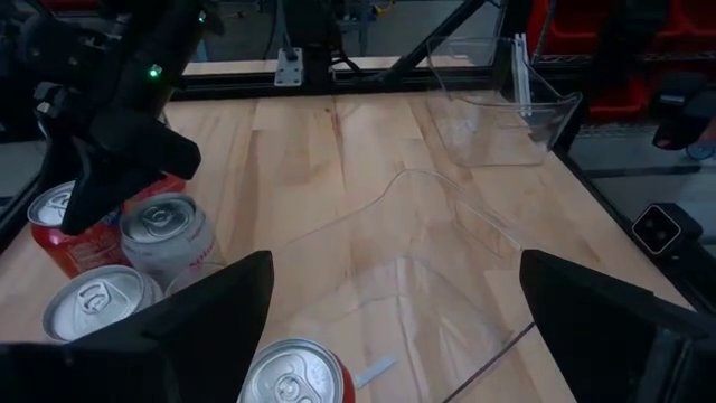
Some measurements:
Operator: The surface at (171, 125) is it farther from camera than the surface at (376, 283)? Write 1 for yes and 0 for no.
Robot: 1
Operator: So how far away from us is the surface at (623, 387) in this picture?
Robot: ~70 millimetres
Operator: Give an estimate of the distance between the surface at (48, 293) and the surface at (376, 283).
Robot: ~333 millimetres
